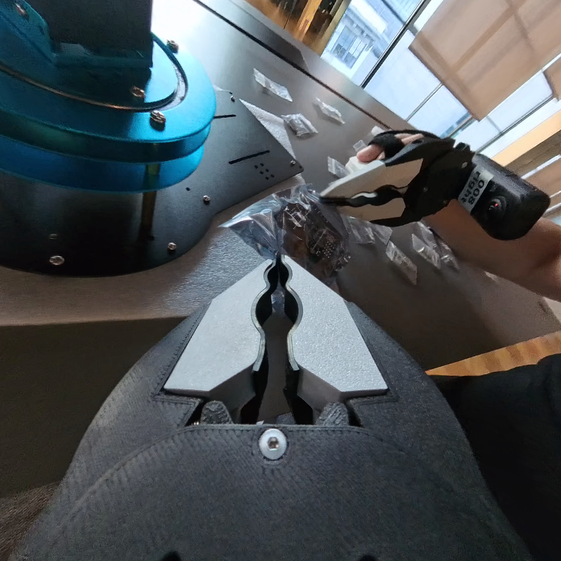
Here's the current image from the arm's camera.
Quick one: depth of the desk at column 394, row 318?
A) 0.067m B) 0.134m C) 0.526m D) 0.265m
D

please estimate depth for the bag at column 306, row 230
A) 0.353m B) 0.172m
B

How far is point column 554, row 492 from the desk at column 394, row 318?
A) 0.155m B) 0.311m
A

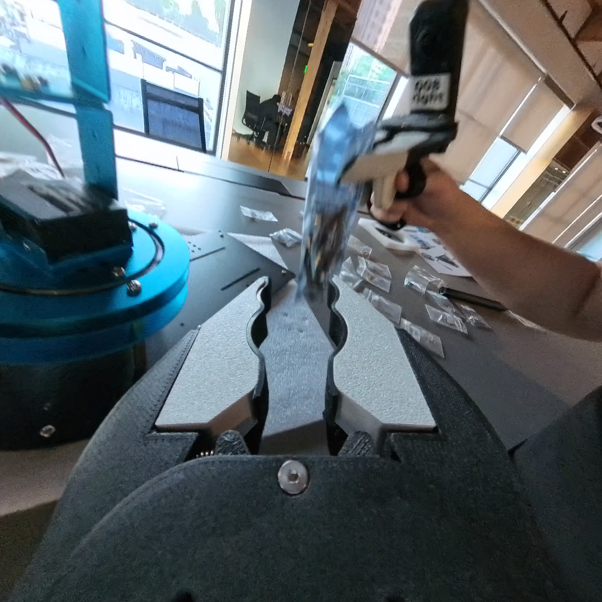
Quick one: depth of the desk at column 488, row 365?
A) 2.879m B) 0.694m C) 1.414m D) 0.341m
D

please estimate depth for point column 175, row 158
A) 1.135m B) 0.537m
B

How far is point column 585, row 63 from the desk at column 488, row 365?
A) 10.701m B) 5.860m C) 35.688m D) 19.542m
B

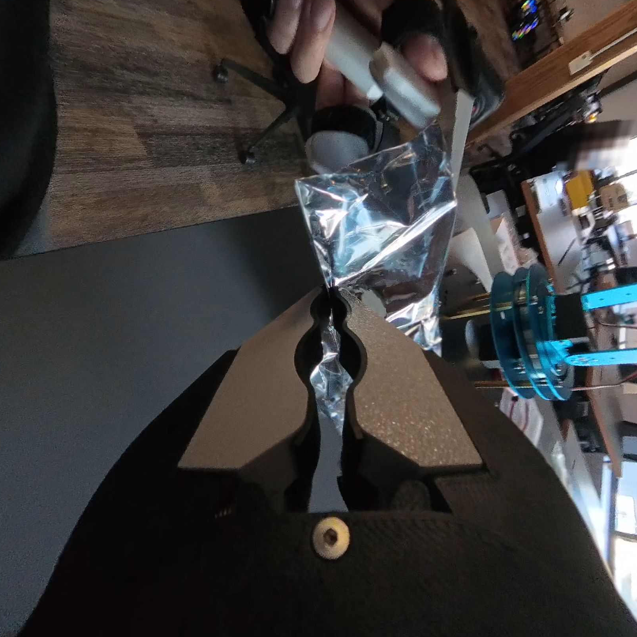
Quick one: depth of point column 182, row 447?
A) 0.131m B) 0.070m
B

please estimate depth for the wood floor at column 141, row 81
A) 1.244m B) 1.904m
A

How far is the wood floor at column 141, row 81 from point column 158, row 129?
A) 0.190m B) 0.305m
A

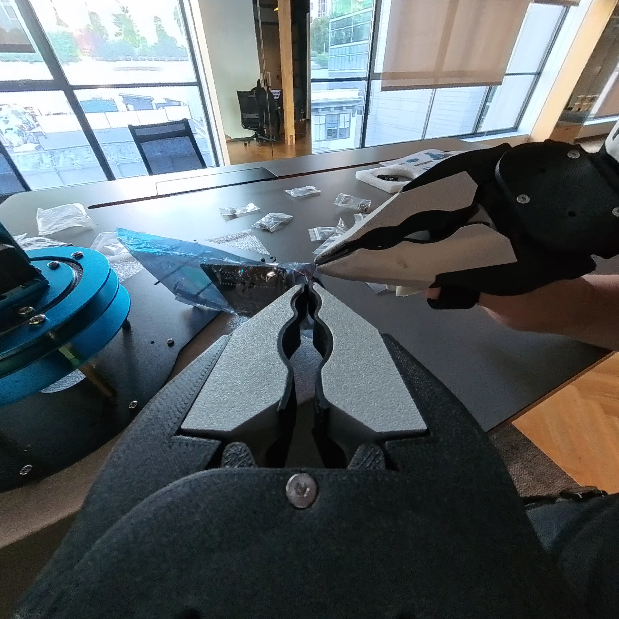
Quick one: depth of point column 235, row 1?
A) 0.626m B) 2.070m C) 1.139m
B

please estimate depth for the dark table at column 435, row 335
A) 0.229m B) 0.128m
A

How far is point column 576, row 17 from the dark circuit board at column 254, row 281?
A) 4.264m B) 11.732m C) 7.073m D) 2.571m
C

